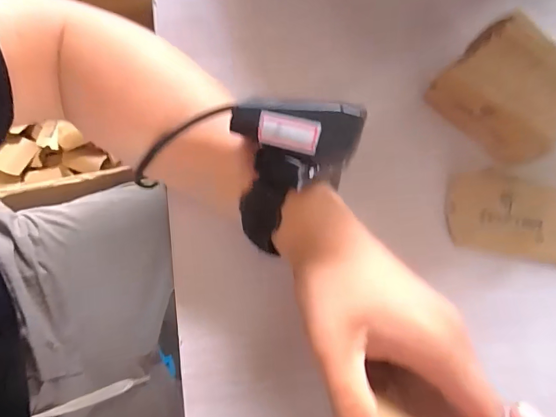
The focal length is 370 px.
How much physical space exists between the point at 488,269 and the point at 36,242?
1.551ft

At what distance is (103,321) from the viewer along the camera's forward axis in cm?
44.2

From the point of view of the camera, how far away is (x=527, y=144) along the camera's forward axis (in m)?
0.277

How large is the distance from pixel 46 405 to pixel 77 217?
21.5cm

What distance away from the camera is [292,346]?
267mm

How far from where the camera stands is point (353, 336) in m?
0.188

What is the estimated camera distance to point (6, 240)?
0.423 meters

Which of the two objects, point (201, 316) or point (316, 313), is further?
point (201, 316)

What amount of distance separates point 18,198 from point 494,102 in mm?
611

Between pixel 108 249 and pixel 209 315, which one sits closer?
pixel 209 315

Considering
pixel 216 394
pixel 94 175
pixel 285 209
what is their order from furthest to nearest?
pixel 94 175
pixel 216 394
pixel 285 209

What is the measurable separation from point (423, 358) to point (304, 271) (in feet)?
0.238

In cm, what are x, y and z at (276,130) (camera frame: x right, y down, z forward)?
(-0.1, -4.2, 20.0)

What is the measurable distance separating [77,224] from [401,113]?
39.4 centimetres

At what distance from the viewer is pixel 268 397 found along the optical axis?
0.257 m

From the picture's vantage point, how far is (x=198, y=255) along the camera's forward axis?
0.274m

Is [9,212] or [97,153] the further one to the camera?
[97,153]

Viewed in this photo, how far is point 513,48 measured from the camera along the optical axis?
271 millimetres

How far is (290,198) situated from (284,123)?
0.045m

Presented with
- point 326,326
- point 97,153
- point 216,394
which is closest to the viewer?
point 326,326

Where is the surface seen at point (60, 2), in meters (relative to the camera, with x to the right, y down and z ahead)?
(-0.156, -0.148, 0.254)

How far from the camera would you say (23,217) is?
0.449m

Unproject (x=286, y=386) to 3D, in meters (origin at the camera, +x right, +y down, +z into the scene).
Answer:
(0.006, 0.125, 0.259)
